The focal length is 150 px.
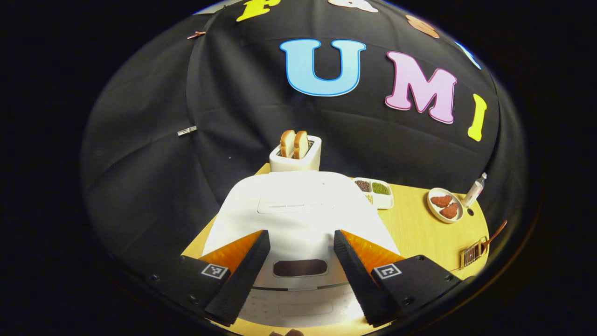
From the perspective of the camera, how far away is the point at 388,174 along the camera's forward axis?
604 millimetres

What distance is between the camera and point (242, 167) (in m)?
0.775

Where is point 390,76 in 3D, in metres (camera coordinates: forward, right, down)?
(0.367, 0.341, -0.402)

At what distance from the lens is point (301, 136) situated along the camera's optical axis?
43.7 cm

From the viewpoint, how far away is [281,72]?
471 mm

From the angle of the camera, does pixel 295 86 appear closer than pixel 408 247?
No

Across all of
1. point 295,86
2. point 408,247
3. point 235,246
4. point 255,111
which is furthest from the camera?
point 255,111

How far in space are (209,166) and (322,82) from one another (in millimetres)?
754

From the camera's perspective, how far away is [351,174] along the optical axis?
0.655 meters

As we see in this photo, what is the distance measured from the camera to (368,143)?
555 millimetres

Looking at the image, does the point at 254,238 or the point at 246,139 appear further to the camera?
the point at 246,139

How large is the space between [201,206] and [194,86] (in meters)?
0.792

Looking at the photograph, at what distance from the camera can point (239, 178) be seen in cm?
82.2

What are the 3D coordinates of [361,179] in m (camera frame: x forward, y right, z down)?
(0.558, 0.246, 0.041)

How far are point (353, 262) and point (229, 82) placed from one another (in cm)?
78.1

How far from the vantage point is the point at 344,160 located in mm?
628

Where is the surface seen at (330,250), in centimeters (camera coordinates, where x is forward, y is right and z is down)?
(15.7, 3.8, 11.2)

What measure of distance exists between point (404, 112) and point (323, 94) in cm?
33.3

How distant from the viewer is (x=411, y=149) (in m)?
0.507

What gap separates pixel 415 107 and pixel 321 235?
618 mm

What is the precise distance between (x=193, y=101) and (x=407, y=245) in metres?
1.109

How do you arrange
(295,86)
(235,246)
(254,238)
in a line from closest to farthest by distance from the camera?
(235,246), (254,238), (295,86)

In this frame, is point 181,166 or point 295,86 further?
point 181,166
